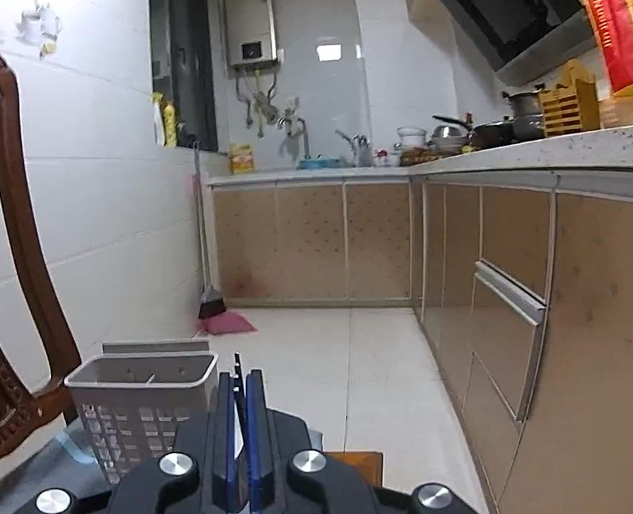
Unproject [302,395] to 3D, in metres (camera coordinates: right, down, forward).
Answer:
(-0.041, 0.504, 1.410)

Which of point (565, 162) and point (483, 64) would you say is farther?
point (483, 64)

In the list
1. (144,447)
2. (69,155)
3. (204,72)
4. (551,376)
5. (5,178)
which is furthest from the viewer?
(204,72)

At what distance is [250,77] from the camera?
8.680 ft

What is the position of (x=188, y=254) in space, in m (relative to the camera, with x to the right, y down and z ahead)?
(-0.632, -0.018, 1.934)

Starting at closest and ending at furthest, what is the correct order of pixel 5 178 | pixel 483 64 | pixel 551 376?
pixel 5 178, pixel 551 376, pixel 483 64

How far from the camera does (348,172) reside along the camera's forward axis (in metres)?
2.217

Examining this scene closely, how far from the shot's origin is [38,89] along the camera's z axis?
870 millimetres

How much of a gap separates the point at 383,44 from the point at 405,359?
1.831 m

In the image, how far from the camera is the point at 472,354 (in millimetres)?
1066

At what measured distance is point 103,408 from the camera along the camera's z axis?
0.319m

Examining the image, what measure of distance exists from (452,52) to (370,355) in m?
1.859

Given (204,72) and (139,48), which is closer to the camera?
(139,48)

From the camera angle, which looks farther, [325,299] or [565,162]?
[325,299]

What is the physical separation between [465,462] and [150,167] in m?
1.584

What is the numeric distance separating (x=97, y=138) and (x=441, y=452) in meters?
1.477

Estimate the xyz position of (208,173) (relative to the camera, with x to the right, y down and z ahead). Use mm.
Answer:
(-615, -490, 2243)

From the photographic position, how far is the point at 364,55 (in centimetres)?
226.4

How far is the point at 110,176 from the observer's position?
1269 millimetres

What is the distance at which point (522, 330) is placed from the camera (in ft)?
2.328

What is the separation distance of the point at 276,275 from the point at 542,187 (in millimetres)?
1876

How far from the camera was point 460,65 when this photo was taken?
2.111 m

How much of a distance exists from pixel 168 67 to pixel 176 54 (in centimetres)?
15.5
